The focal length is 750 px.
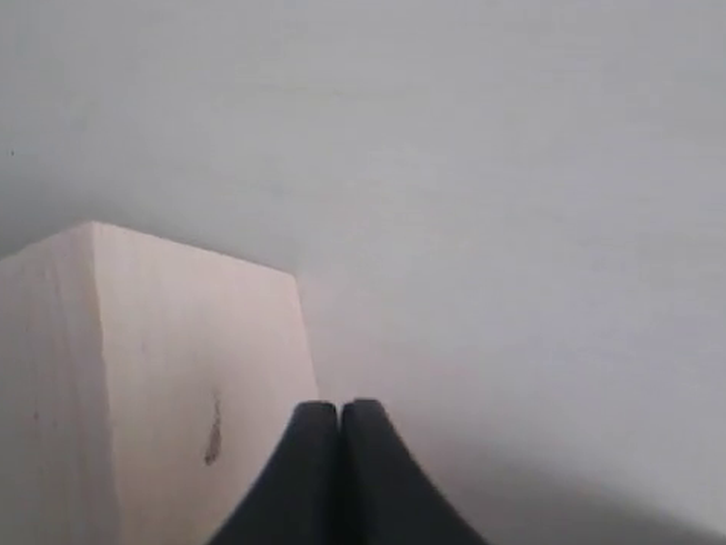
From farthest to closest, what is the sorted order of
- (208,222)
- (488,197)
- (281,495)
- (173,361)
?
(208,222) → (488,197) → (173,361) → (281,495)

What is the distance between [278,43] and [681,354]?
149mm

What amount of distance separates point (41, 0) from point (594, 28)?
22.4 cm

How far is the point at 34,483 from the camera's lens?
14.6 cm

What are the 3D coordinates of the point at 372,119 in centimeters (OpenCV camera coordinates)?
(0.3, -4.4, 21.7)

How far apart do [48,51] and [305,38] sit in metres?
0.124

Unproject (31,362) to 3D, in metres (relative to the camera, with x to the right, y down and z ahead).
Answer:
(-0.068, 0.018, 0.153)

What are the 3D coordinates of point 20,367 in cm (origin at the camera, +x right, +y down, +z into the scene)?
(-7.1, 2.0, 15.4)

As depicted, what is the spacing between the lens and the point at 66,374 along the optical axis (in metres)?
0.148

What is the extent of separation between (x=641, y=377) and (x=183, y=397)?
0.334 ft

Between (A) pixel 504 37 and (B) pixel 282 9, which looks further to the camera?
(B) pixel 282 9

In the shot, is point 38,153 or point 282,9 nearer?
point 282,9

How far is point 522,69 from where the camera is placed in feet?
0.648

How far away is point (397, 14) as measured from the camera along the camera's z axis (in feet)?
0.716

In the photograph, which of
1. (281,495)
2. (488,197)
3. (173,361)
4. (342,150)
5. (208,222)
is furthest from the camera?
(208,222)

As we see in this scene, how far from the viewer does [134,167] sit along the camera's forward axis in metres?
0.260

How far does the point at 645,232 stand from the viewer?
177mm

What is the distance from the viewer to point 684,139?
176 millimetres

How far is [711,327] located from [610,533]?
0.165ft

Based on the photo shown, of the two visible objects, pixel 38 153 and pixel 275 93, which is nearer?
pixel 275 93

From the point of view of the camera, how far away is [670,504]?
0.547ft

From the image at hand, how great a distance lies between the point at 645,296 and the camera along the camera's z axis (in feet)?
0.574

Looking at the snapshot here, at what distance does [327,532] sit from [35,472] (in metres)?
0.086
